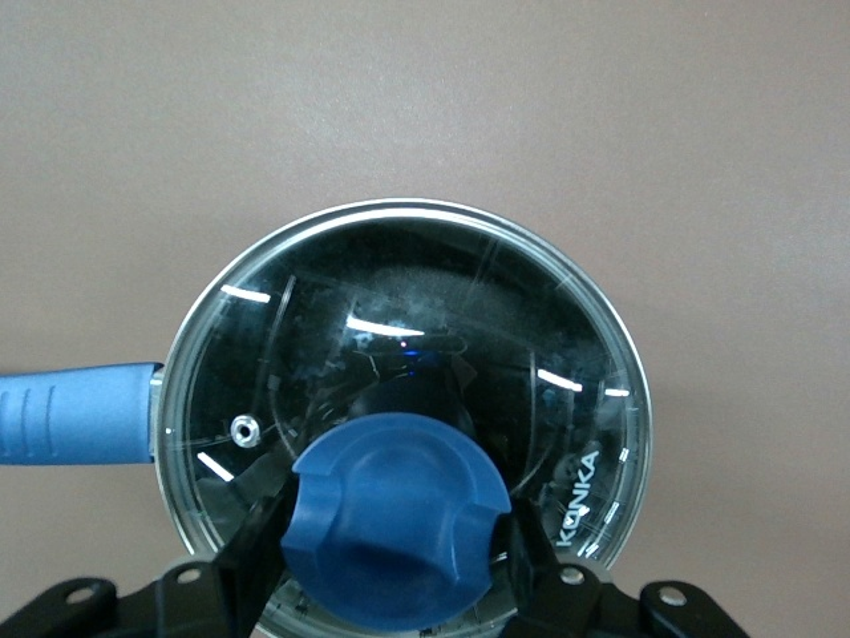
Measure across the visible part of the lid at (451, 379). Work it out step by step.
True size: about 16.4 cm
Edge pixels: (166, 371), (646, 386)
Size in the image = sqrt((646 - 166)^2 + (386 - 371)^2) = 480 px
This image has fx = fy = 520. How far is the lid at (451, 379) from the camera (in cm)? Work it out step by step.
Depth = focal length * true size / size in the image = 520 * 16.4 / 480 = 17.8 cm
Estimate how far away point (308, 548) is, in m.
0.133
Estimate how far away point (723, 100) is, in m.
0.244
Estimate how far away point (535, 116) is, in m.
0.246
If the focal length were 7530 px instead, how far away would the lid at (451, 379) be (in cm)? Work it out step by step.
Depth = focal length * true size / size in the image = 7530 * 16.4 / 480 = 257.3 cm
